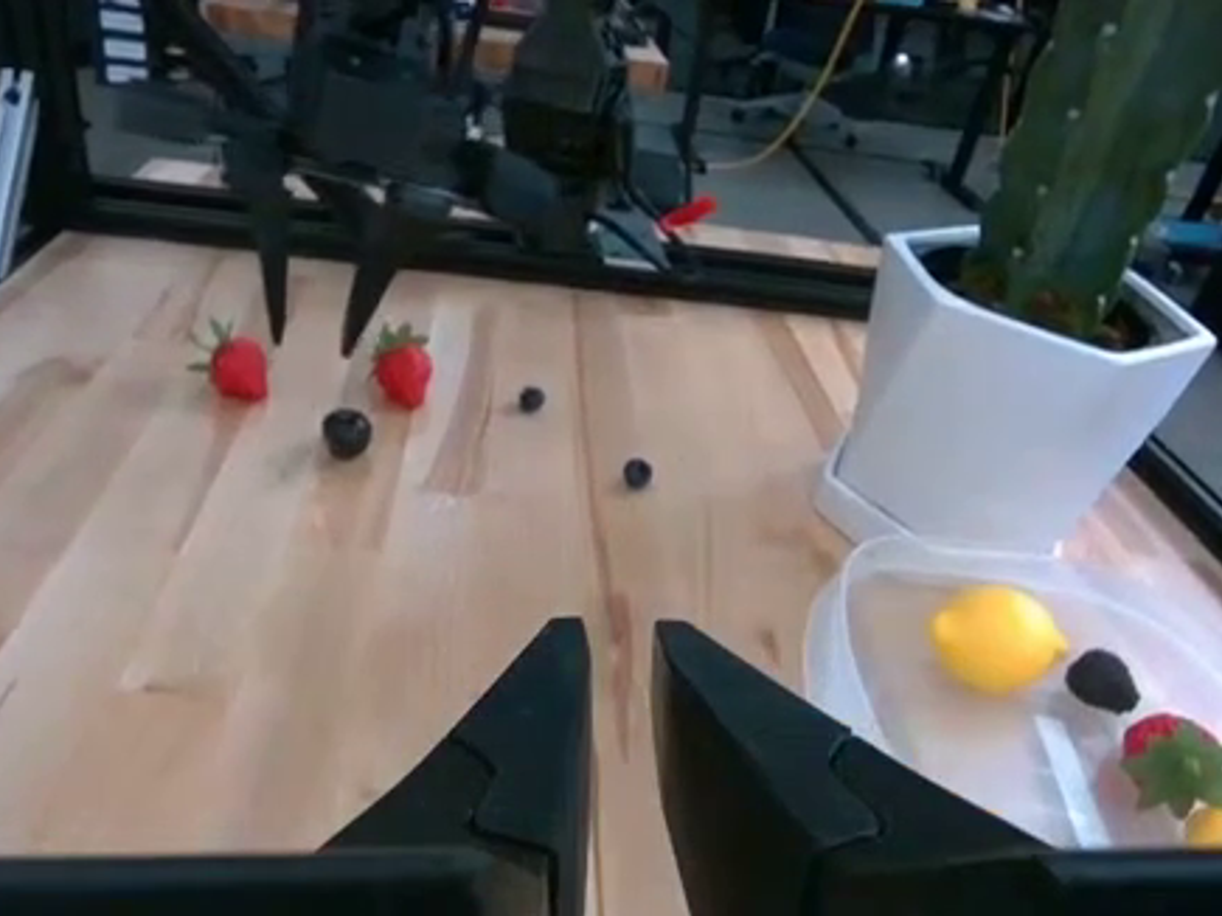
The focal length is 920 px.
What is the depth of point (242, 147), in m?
0.376
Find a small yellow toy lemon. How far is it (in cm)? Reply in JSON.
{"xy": [998, 642], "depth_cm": 37.0}
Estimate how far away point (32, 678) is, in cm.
33.1
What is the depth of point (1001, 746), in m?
0.364
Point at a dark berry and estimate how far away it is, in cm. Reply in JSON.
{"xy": [344, 425], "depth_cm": 46.6}
